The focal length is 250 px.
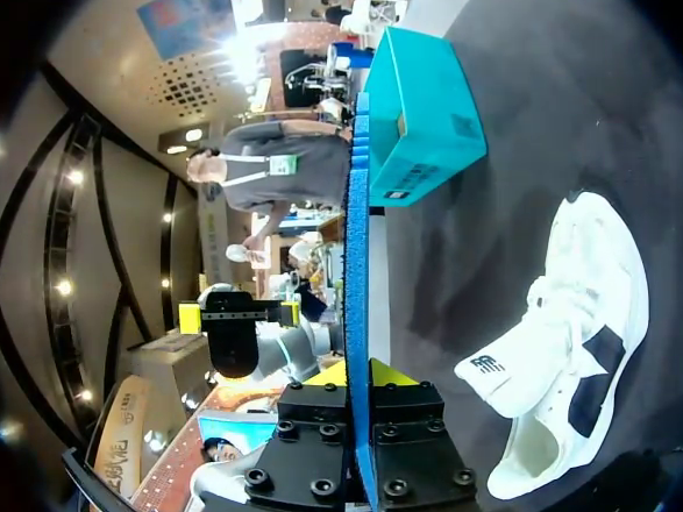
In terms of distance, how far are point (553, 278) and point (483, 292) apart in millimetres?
221

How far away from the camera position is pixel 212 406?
133.73 inches

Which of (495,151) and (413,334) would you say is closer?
(495,151)

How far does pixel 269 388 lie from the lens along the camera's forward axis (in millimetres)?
4193

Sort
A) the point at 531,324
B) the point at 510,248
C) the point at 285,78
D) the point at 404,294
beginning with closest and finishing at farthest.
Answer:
the point at 531,324, the point at 510,248, the point at 404,294, the point at 285,78

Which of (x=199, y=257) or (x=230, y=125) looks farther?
(x=199, y=257)

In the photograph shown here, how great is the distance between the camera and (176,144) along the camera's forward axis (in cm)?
555.1

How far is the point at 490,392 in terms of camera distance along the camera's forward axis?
10.3 centimetres

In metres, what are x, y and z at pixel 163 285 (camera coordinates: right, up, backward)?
(-5.109, -0.749, -5.611)

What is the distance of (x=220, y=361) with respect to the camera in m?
0.25

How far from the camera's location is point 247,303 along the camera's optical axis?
27.8cm

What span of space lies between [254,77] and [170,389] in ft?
25.04

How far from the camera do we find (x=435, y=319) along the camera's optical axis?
51.1 centimetres

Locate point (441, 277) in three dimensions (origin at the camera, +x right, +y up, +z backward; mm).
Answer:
(212, -44, -488)

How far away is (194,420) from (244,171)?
4.15 meters

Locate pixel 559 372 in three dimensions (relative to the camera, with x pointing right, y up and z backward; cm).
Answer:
(15.1, -8.0, -10.5)

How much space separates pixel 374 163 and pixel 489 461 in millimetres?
764

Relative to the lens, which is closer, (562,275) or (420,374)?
(562,275)

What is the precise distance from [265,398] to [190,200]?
6178 mm

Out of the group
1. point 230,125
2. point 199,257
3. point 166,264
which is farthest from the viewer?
point 199,257

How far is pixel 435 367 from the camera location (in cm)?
49.9

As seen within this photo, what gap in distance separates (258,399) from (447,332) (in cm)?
458.9

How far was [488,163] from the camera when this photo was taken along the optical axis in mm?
314
